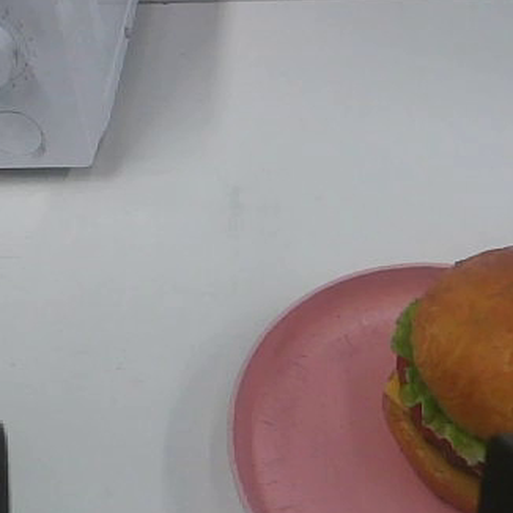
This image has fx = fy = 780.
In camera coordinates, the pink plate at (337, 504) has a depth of 367 millimetres.
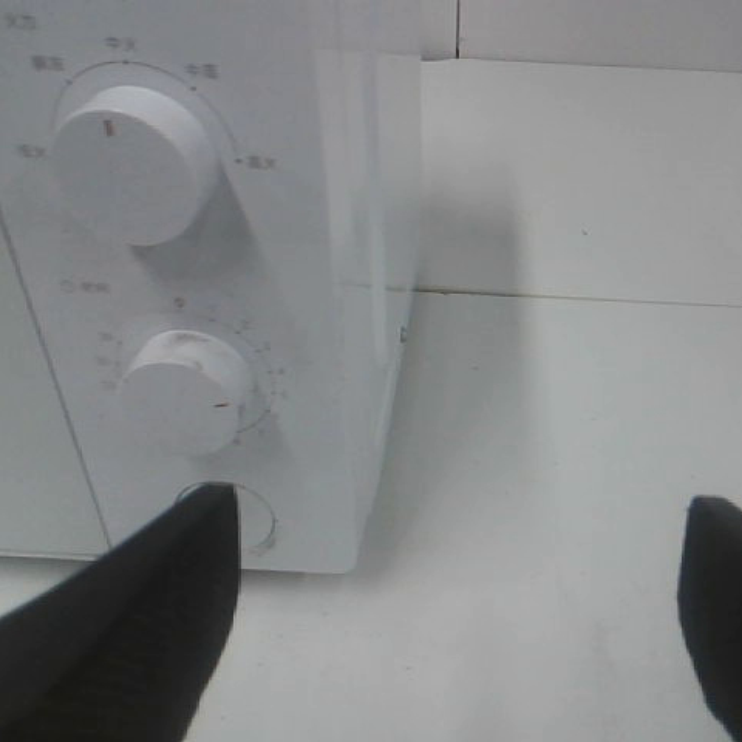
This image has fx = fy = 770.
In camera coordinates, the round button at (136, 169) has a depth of 194 millimetres.
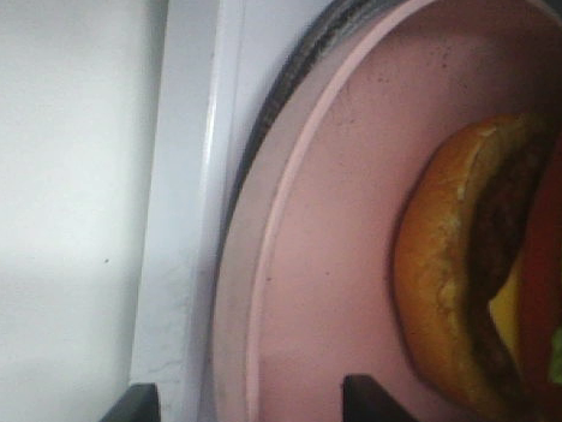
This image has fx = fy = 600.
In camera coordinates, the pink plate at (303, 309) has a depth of 179 millimetres.
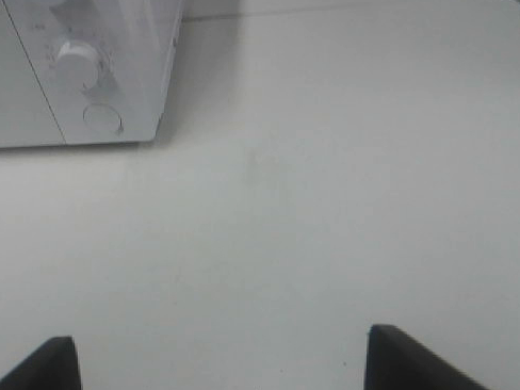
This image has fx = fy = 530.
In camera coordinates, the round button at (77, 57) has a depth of 442 millimetres.
